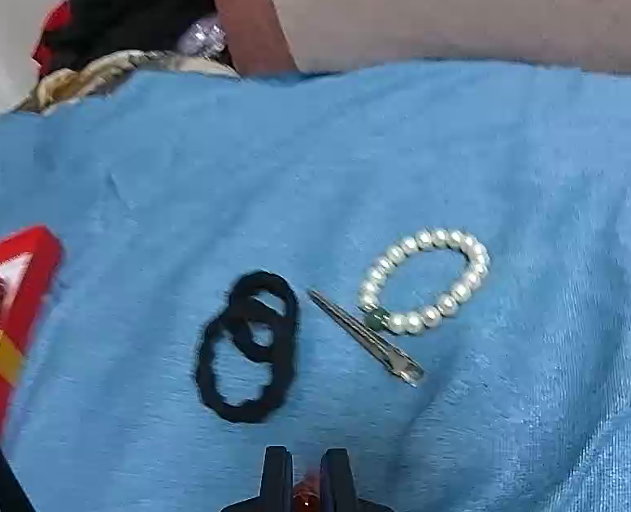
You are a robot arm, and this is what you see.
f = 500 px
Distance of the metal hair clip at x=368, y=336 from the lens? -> 23.2 cm.
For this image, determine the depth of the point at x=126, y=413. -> 23.9 cm.
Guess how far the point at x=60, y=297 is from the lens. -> 33.3 cm.
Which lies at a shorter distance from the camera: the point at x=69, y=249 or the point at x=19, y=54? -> The point at x=69, y=249.
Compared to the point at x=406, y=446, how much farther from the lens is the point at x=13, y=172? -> 36.2 cm.
